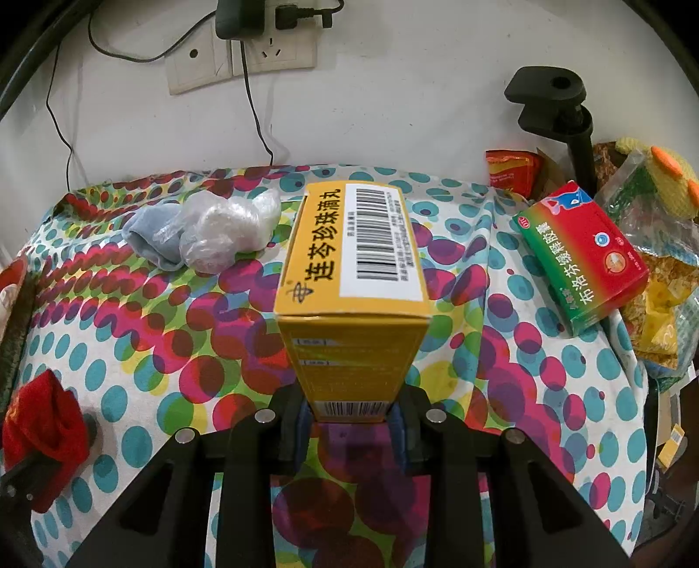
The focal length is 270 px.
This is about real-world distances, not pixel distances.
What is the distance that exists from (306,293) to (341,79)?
0.838 ft

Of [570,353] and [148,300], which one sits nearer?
[570,353]

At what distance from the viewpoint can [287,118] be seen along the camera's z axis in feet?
0.760

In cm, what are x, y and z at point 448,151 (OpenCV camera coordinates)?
(10.9, -15.7, 24.8)

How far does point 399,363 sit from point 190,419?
113 millimetres

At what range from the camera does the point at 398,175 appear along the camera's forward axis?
10.23 inches

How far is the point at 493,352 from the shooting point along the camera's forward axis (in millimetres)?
135

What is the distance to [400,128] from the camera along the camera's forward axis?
23.5cm

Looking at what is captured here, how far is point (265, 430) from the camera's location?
7.1cm

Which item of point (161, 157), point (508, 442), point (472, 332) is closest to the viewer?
point (508, 442)

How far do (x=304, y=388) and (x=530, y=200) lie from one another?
1.026 ft

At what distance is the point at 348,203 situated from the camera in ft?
0.226

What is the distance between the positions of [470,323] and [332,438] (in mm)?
86

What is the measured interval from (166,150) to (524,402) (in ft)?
1.411

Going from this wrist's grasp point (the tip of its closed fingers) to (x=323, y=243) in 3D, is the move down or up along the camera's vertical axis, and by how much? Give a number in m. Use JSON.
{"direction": "up", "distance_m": 0.048}

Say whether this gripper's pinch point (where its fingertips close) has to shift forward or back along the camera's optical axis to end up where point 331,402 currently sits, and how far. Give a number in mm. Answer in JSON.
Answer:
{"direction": "back", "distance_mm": 46}

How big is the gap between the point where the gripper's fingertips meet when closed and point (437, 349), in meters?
0.045

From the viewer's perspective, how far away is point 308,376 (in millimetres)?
68

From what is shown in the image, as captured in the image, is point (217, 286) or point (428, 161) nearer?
point (217, 286)

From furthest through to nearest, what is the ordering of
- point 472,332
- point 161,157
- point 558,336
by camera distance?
point 161,157
point 558,336
point 472,332

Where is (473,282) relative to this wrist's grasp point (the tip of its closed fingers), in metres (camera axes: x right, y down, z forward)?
(0.070, -0.044, 0.012)

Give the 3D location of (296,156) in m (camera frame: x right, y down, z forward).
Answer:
(-0.058, -0.156, 0.268)

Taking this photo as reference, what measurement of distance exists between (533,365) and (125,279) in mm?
305

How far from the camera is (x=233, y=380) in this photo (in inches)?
4.91

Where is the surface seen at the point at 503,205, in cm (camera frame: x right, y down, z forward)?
(16.4, -9.6, 23.9)

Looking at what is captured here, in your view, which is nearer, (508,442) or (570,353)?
(508,442)

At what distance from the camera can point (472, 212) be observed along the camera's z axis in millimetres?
225
